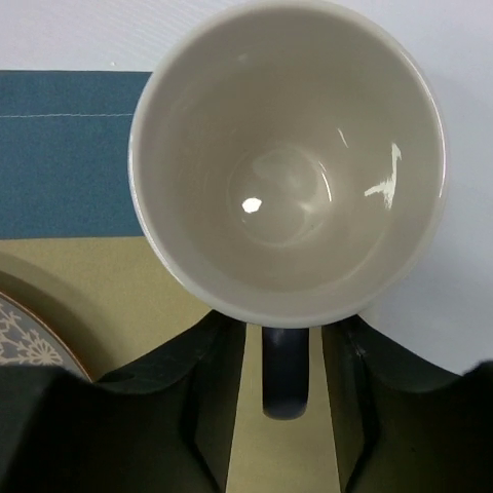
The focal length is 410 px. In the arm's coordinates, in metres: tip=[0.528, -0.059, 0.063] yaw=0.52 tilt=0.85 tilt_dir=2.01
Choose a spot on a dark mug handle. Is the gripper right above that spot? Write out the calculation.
Dark mug handle: at (286, 380)
Spot straight below the gripper: (282, 301)
Offset right in the image ≈ -0.002 m
Offset up in the image ≈ -0.019 m
Image right, in the arm's axes = (cos(yaw), sin(yaw)) = (cos(0.52), sin(0.52)) = (0.868, 0.497)
Image up, in the arm's axes = (-sin(yaw), cos(yaw)) = (-0.497, 0.868)
Move = offset right × image right + offset up × image up = -0.002 × (0.868, 0.497) + (-0.019) × (-0.497, 0.868) = (0.008, -0.017) m
New position = tip + move = (0.528, -0.059) + (0.008, -0.017) = (0.536, -0.076) m
Length of the move = √(0.008² + (-0.017)²) = 0.019 m
Lined up (within 0.02 m)? 0.019 < 0.02, so yes
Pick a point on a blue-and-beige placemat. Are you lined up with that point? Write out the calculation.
Blue-and-beige placemat: at (59, 154)
Spot straight below the gripper: (282, 301)
Offset right in the image ≈ -0.103 m
Offset up in the image ≈ 0.064 m
Image right, in the arm's axes = (cos(yaw), sin(yaw)) = (cos(0.52), sin(0.52)) = (0.868, 0.497)
Image up, in the arm's axes = (-sin(yaw), cos(yaw)) = (-0.497, 0.868)
Move = offset right × image right + offset up × image up = -0.103 × (0.868, 0.497) + 0.064 × (-0.497, 0.868) = (-0.121, 0.004) m
New position = tip + move = (0.528, -0.059) + (-0.121, 0.004) = (0.407, -0.055) m
Length of the move = √((-0.121)² + 0.004²) = 0.121 m
Lined up (within 0.02 m)? 0.121 ≥ 0.02, so no
